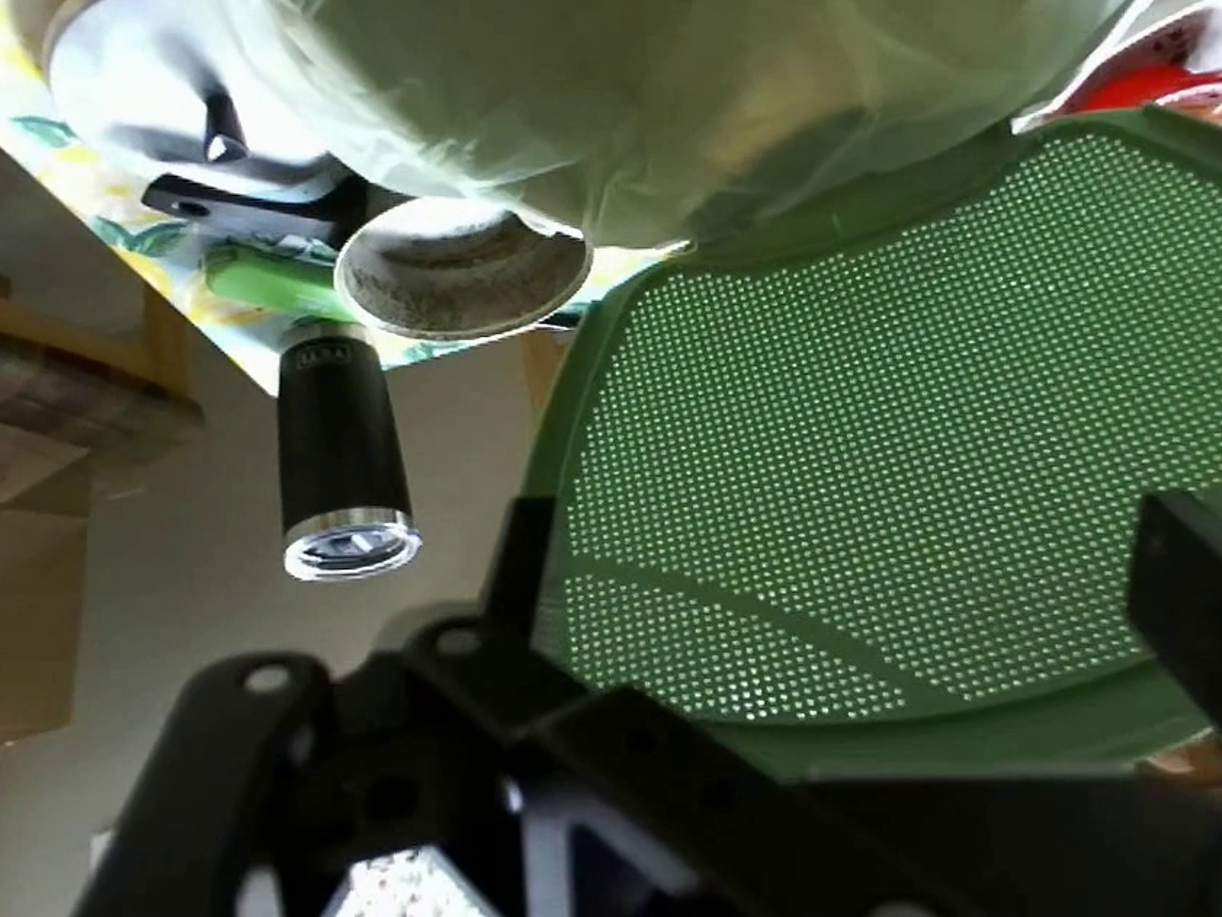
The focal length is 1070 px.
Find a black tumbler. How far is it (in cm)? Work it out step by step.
Pixel: (350, 536)
Edge pixels: (279, 454), (398, 446)
Size in pixels = sqrt((398 - 279)**2 + (454 - 446)**2) = 119 px
Real size ~ 7.9 cm
Distance from the camera = focal length * real size / size in pixels = 1070 * 7.9 / 119 = 71.0 cm
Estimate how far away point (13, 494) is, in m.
1.29
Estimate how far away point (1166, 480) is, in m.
0.28
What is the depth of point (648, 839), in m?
0.08
